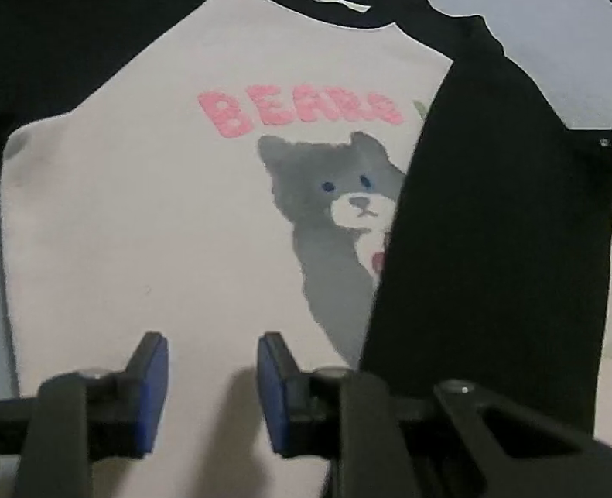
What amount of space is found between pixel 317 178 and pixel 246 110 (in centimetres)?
4.4

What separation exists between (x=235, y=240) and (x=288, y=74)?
0.114m

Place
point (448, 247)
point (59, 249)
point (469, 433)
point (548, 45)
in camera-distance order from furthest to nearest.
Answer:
point (548, 45)
point (448, 247)
point (59, 249)
point (469, 433)

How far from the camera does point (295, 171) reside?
0.767ft

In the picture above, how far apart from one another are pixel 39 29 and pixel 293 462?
0.202 m

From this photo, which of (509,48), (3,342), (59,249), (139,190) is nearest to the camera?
(3,342)

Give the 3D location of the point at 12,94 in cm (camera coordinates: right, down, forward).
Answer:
(-10.8, -5.7, 18.8)

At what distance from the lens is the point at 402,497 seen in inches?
2.65

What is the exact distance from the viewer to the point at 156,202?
0.193 m

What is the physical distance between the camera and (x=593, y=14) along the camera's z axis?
2.497 ft

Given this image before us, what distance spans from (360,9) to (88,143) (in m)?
0.237

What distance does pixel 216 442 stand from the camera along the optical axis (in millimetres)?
151

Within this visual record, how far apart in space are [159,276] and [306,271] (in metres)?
0.053

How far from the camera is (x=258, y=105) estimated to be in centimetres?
25.0

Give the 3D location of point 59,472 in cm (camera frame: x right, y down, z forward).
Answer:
(-3.2, 3.1, 6.8)

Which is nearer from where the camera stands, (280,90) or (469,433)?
(469,433)

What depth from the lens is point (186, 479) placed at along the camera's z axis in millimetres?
141

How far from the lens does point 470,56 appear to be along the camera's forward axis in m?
0.373

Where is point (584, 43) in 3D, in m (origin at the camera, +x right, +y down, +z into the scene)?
(0.343, -0.234, 0.602)

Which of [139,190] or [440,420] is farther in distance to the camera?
[139,190]

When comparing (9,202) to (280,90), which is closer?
(9,202)

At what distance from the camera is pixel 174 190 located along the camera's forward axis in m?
0.201

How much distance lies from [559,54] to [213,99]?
42.6 centimetres
